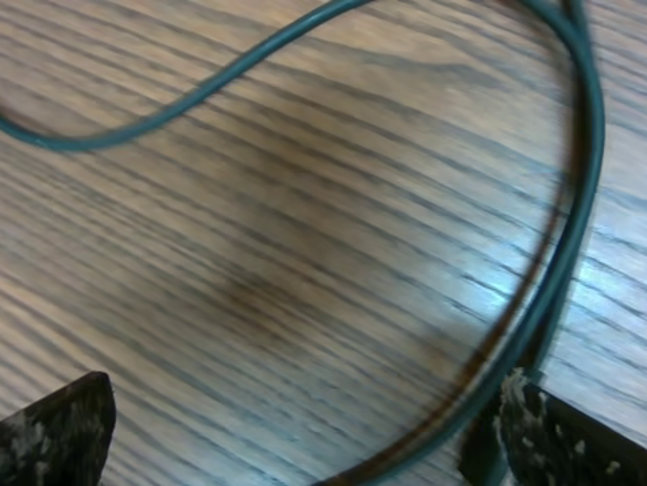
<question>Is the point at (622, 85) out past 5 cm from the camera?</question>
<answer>Yes</answer>
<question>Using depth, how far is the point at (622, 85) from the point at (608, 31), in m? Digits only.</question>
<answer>0.015</answer>
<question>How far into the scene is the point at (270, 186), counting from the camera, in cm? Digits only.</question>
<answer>13.3</answer>
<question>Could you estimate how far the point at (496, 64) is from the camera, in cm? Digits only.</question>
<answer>12.4</answer>
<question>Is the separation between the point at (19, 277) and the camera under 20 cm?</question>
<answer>Yes</answer>
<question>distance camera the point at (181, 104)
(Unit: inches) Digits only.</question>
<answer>5.4</answer>
